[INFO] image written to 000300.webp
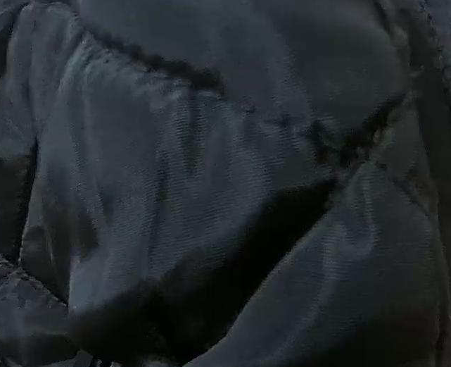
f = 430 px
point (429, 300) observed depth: 0.056 m.
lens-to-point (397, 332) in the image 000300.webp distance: 0.054 m.
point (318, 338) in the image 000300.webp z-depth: 0.053 m.
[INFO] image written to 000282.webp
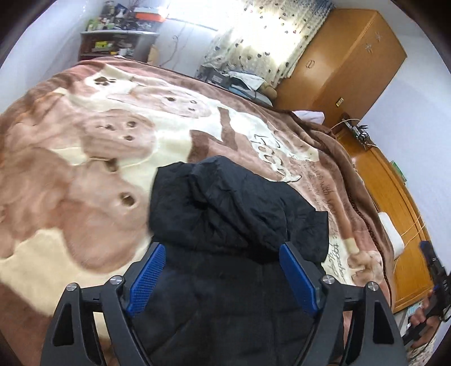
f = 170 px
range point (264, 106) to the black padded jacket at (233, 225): 1.117 m.
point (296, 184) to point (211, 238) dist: 0.491 m.
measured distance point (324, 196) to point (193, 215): 0.637 m.
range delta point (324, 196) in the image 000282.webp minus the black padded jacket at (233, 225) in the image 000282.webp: 0.374 m.
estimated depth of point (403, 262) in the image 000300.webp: 0.056 m.
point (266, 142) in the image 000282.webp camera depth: 0.757 m.
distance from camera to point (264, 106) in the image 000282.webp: 1.130 m.
